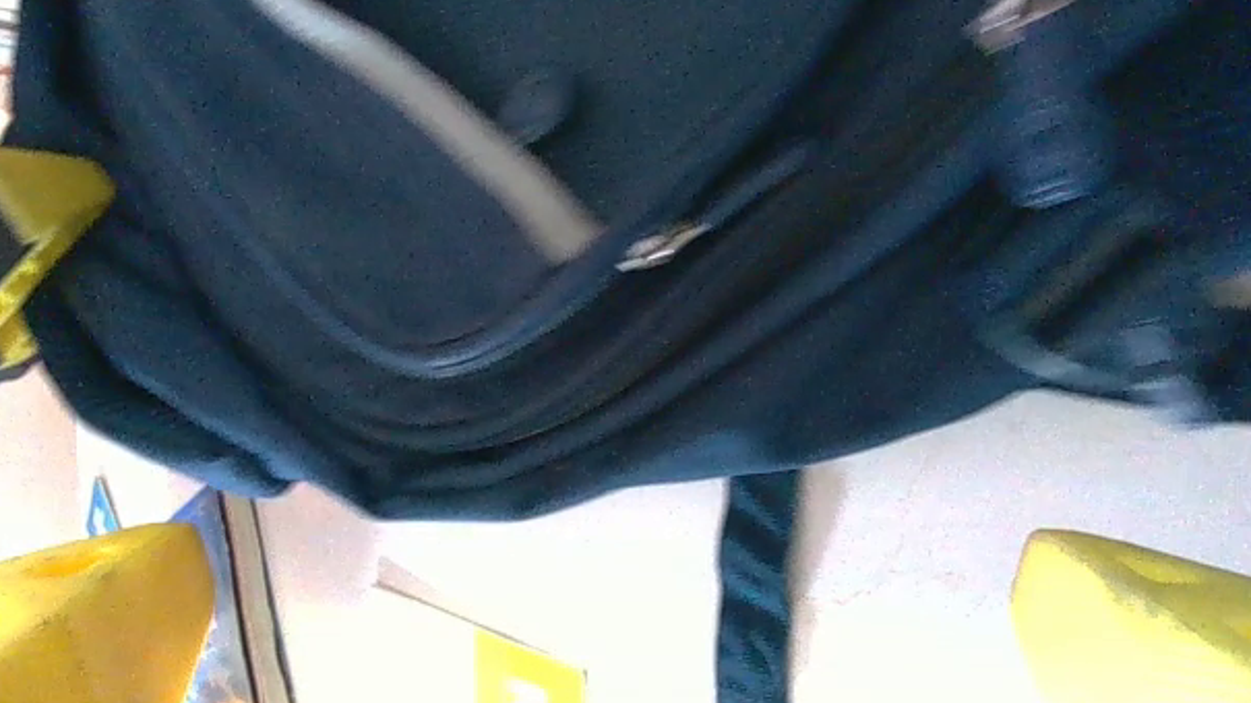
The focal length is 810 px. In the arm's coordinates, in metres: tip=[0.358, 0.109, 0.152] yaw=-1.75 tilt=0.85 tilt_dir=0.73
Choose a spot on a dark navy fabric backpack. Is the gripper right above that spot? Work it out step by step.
Dark navy fabric backpack: pixel (575, 139)
Going straight down, the gripper lands at: (989, 422)
Offset right in the picture ≈ -0.064 m
Offset up in the picture ≈ 0.065 m
Picture right, in the arm's axes = (cos(yaw), sin(yaw)) = (cos(-1.75), sin(-1.75)) = (-0.178, -0.984)
Picture up, in the arm's axes = (-sin(yaw), cos(yaw)) = (0.984, -0.178)
Move = offset right × picture right + offset up × picture up = -0.064 × (-0.178, -0.984) + 0.065 × (0.984, -0.178) = (0.075, 0.051) m
New position = tip + move = (0.358, 0.109) + (0.075, 0.051) = (0.433, 0.160) m
Distance to move = √(0.075² + 0.051²) = 0.091 m
Lined up (within 0.02 m)? 0.091 ≥ 0.02, so no
